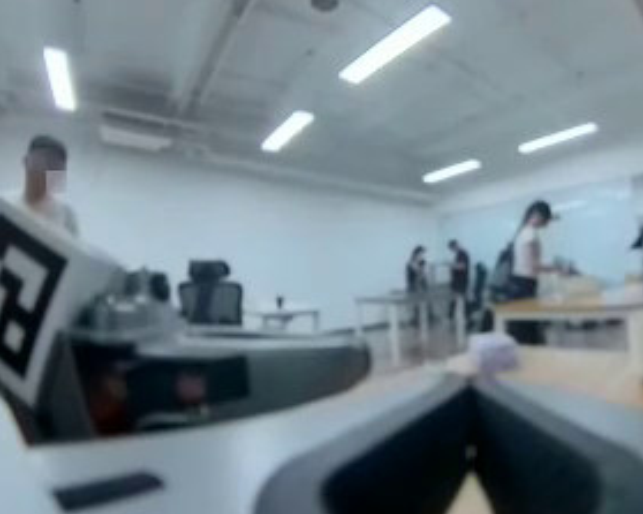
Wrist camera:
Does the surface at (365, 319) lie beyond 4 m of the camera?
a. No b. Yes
b.
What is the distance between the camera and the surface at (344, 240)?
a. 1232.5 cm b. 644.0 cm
b.
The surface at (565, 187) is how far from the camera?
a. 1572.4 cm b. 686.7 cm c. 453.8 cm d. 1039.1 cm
c.
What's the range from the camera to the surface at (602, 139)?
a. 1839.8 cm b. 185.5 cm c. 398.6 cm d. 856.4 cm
c.
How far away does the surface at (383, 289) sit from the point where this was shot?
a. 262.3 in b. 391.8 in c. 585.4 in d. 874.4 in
a.
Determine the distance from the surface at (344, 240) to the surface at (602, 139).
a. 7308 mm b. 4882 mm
b.
